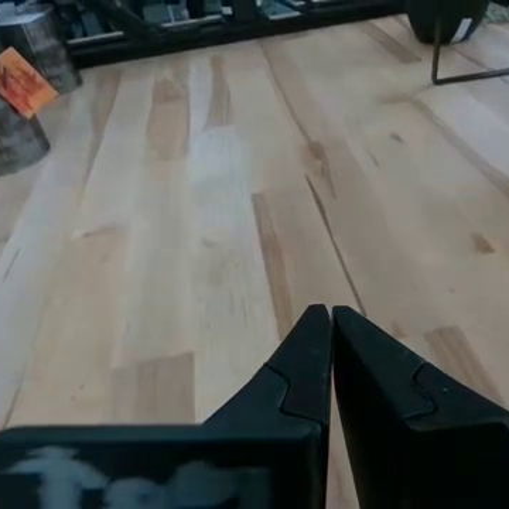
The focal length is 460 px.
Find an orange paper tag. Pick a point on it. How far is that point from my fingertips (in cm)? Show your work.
Where the fingertips would meet: pixel (338, 329), depth ~ 10.9 cm
Orange paper tag: pixel (9, 75), depth ~ 38.0 cm
Forward = object depth - fingertip depth = 38.0 - 10.9 = 27.1 cm
Right of the fingertips ~ -24.9 cm
Down from the fingertips ~ -16.6 cm
Total distance = sqrt(forward**2 + right**2 + down**2) = sqrt(27.1**2 + (-24.9)**2 + (-16.6)**2) = 40.4 cm
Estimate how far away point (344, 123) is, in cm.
41.5
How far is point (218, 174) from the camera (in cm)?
37.0
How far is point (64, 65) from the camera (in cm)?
55.4
